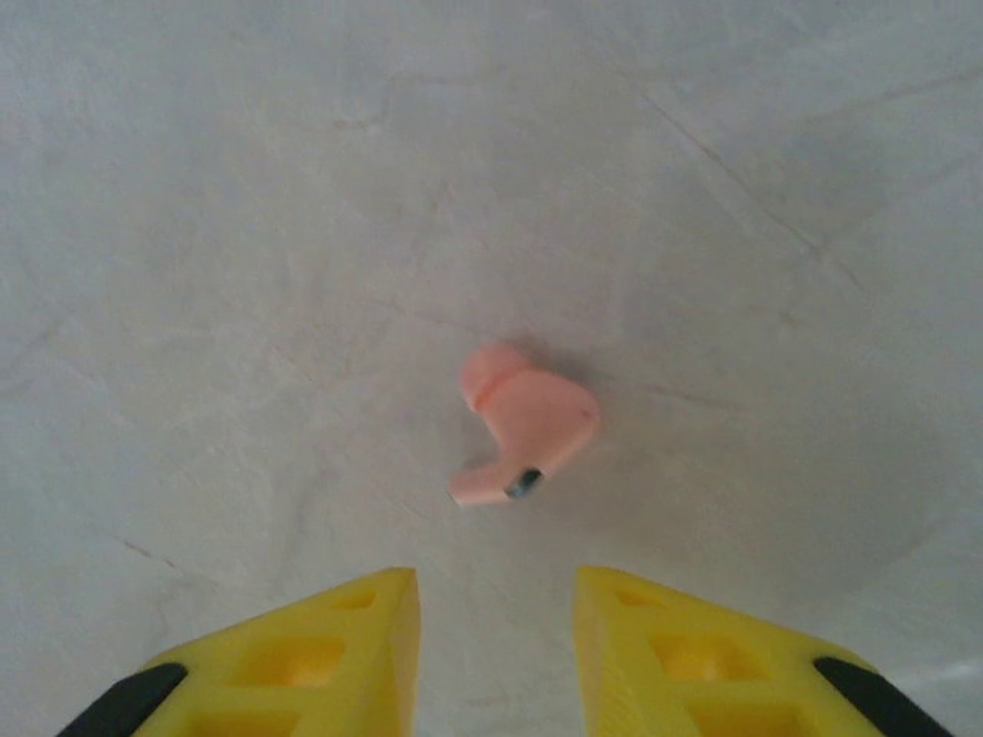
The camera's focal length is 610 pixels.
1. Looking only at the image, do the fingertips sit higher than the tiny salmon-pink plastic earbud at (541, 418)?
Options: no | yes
no
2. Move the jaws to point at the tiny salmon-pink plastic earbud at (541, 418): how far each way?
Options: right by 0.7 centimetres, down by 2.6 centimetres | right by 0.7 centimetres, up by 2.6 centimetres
right by 0.7 centimetres, up by 2.6 centimetres
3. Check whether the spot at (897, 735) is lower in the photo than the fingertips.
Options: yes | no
yes
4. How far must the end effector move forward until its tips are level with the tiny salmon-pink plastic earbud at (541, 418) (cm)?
1.1 centimetres
